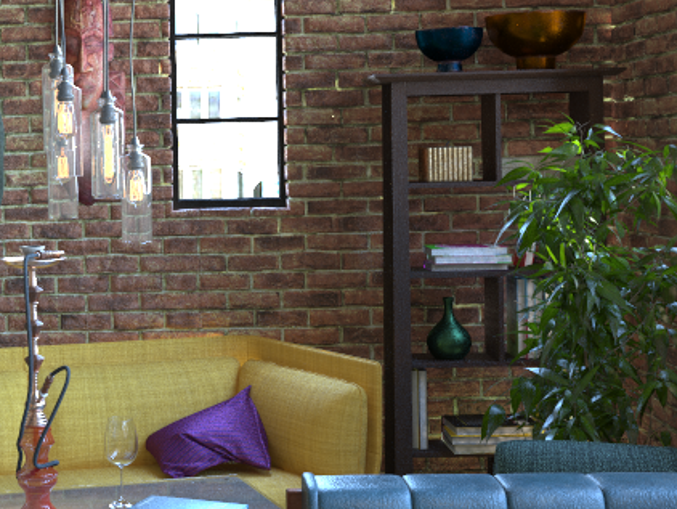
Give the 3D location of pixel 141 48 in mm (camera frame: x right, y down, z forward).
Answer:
(-700, -737, 5023)

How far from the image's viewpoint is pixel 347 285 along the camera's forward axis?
5.17 m

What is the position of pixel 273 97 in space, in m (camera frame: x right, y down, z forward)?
(-0.24, -0.58, 5.22)

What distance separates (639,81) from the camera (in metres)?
4.94

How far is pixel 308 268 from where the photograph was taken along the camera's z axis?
5.15 meters

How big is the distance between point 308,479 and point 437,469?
103 inches

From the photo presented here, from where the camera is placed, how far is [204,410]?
4752 millimetres

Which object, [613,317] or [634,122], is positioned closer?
[613,317]

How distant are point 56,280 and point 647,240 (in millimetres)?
2021

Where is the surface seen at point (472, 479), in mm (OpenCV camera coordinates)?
(240, 413, 2730)

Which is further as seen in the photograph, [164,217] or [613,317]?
[164,217]

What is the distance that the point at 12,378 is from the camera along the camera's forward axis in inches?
185

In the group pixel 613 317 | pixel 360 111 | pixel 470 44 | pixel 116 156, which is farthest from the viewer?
pixel 360 111

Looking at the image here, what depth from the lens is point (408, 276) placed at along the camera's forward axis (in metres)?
4.85

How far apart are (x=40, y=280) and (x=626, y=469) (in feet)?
7.42

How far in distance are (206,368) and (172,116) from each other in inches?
36.6

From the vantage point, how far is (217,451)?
459 cm

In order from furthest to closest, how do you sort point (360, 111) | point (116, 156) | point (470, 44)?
point (360, 111) → point (470, 44) → point (116, 156)

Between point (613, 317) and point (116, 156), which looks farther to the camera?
point (613, 317)

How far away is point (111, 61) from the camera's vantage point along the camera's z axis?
498cm

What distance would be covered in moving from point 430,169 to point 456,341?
58 centimetres

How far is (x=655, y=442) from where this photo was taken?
4931 millimetres

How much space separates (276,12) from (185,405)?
146cm
